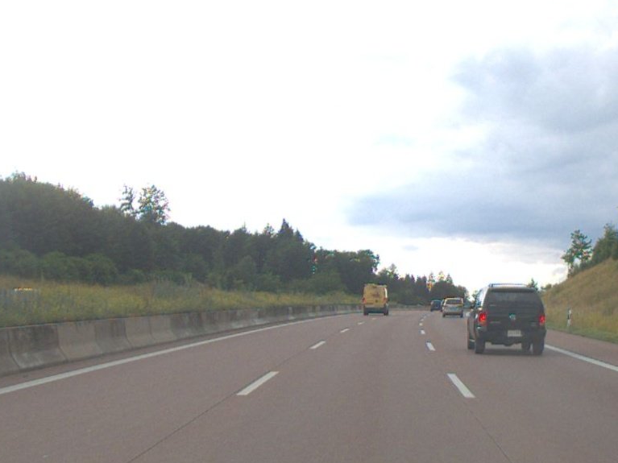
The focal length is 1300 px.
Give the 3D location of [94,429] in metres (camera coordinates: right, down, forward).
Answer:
(-2.35, 2.08, 14.43)

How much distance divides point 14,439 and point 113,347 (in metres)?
19.0

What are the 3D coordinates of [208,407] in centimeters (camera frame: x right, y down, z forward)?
(-134, 224, 1745)

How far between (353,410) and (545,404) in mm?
2896

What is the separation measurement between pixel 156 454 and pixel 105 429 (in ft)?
7.80

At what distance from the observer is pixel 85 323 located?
99.5 ft

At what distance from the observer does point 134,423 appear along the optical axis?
49.5 ft

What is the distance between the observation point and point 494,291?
3374cm

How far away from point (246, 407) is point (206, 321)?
104 ft

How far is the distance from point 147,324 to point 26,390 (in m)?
17.8

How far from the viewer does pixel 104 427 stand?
1474cm

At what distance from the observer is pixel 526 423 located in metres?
15.5

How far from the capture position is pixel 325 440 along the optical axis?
1342 cm

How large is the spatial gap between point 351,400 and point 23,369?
854 centimetres

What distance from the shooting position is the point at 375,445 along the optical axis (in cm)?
1301

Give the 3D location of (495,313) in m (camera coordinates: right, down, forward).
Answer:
(4.82, 2.02, 33.34)

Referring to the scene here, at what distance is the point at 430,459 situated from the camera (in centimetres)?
1207

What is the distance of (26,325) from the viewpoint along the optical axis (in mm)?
25882

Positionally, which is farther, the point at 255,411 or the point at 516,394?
the point at 516,394
